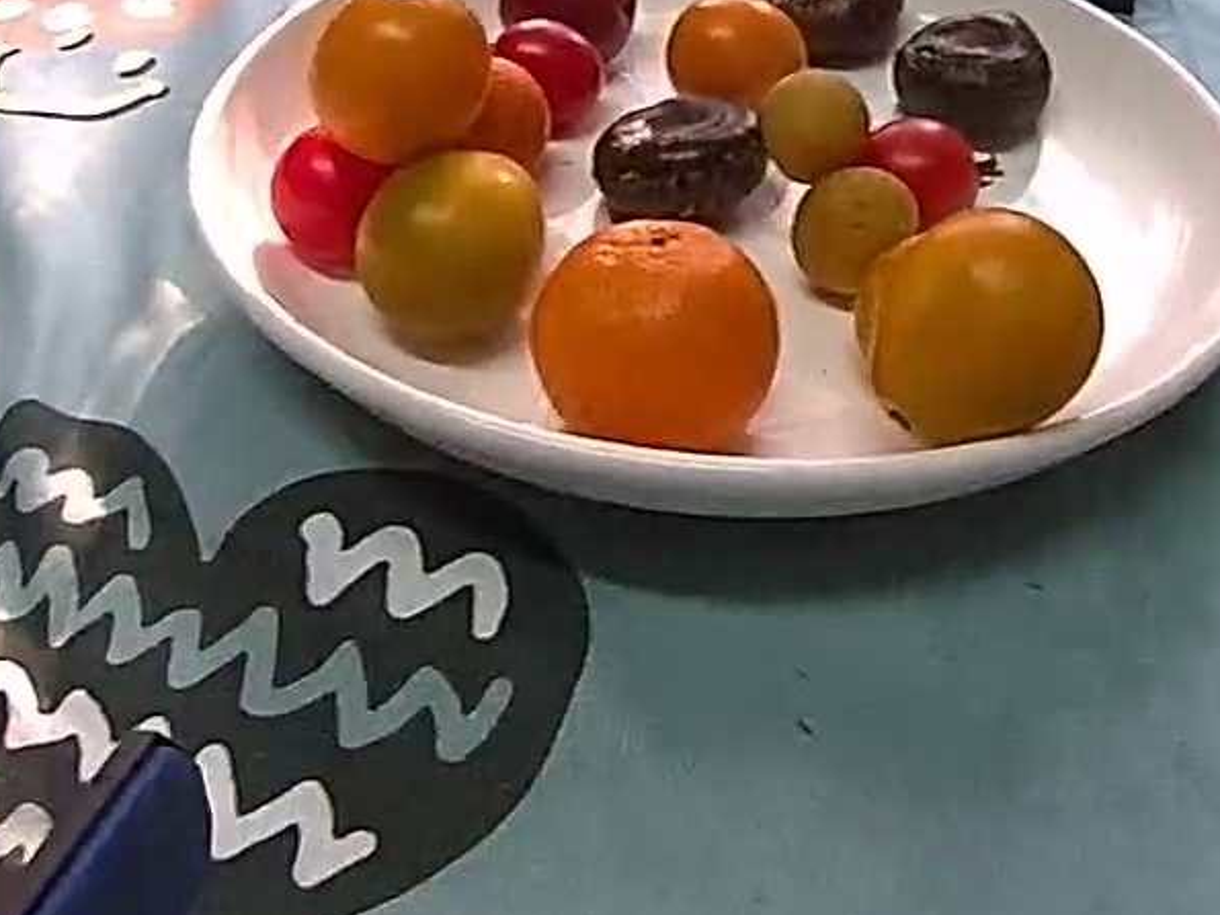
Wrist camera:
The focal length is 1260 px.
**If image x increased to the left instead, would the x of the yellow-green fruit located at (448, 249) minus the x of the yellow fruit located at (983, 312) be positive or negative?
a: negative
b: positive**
b: positive

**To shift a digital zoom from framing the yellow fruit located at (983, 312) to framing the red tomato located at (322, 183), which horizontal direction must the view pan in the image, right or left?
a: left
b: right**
a: left

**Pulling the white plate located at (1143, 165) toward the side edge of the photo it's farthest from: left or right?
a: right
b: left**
b: left

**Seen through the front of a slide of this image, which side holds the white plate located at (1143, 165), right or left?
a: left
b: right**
b: right

